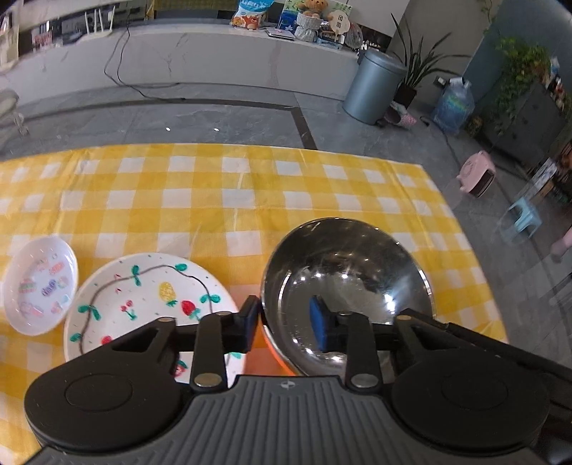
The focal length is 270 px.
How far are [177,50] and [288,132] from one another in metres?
0.74

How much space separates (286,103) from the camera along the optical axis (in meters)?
1.25

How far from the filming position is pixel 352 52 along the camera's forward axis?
1.24 meters

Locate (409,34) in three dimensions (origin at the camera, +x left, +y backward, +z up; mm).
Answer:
(-804, -1213, 1336)

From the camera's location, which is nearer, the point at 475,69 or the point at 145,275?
the point at 145,275

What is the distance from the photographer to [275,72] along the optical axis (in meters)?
1.23

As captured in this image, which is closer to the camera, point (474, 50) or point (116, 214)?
point (116, 214)

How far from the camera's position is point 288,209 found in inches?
11.16

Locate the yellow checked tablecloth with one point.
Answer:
[215, 200]

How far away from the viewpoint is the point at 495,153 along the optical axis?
1895 millimetres

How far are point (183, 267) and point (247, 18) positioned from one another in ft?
4.89

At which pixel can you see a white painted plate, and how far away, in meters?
(143, 297), 0.187 meters

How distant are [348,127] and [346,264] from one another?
4.103 ft

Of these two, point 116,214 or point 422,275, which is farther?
point 116,214

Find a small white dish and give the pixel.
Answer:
[39,283]

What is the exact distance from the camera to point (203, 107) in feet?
3.50

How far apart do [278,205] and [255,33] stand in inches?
51.09

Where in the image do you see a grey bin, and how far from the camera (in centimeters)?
(372, 89), 118.3 centimeters

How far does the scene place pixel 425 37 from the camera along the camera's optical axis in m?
1.22

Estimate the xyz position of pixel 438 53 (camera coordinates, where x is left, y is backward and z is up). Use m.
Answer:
(-1.028, -1.258, 1.254)

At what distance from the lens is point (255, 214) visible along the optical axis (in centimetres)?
26.8

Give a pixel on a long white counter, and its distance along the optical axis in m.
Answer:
[215, 53], 1.074 m
